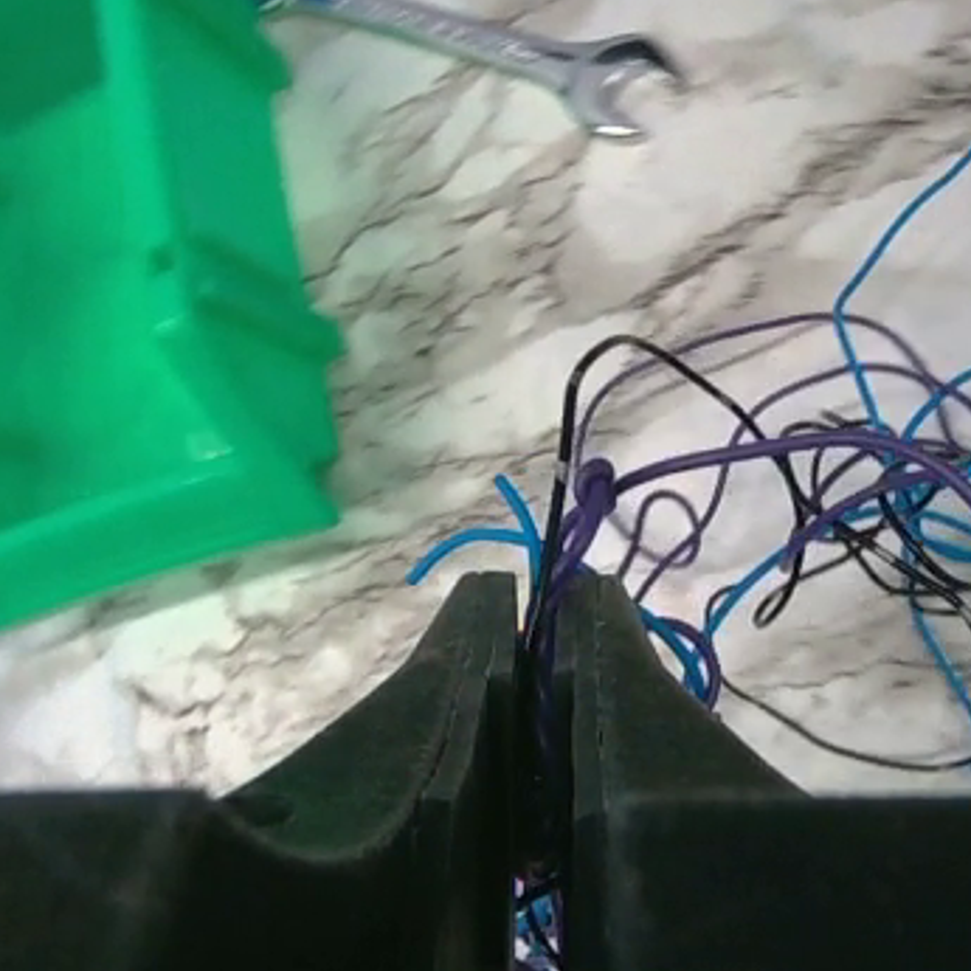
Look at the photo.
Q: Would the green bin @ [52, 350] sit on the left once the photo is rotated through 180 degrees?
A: no
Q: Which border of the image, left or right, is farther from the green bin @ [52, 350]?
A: right
